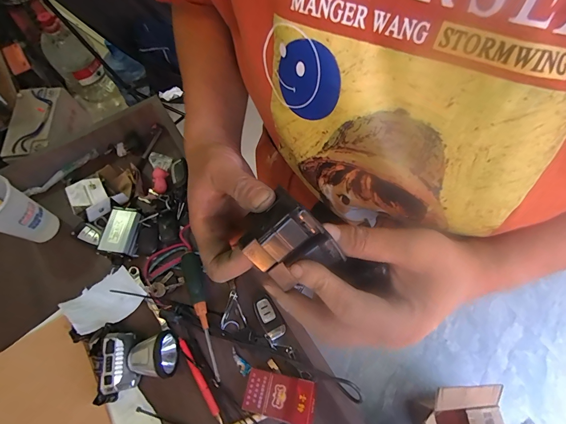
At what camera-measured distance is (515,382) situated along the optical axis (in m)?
1.15

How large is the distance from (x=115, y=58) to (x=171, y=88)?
48.3 cm

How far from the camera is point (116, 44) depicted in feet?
4.38

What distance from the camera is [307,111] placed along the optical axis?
0.21 m

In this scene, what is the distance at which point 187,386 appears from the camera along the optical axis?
47.1 cm

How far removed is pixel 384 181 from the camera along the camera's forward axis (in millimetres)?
219

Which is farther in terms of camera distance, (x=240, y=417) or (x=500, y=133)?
(x=240, y=417)

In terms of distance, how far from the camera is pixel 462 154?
0.19 metres

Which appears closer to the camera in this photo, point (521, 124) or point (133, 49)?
point (521, 124)

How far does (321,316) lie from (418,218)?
0.10 m

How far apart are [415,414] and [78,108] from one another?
1850 millimetres

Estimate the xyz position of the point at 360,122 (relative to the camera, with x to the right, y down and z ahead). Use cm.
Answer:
(4.9, -5.7, 19.7)

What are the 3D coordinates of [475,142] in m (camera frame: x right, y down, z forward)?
(0.112, -0.041, 0.181)

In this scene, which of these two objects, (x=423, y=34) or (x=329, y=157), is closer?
(x=423, y=34)

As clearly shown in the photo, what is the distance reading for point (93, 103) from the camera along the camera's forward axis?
1764 millimetres

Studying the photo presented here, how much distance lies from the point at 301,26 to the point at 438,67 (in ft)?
0.26

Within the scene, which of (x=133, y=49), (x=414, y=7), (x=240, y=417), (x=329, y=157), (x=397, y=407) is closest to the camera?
(x=414, y=7)

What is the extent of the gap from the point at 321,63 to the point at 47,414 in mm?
611

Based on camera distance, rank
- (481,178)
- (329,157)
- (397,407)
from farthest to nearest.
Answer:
(397,407) → (329,157) → (481,178)

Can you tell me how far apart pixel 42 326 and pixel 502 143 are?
65.8 cm

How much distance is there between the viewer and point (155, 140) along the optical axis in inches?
26.18

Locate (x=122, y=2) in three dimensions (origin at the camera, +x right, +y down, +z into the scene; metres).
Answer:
(-0.671, -0.876, 1.297)

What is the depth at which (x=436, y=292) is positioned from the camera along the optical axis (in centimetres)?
19.9
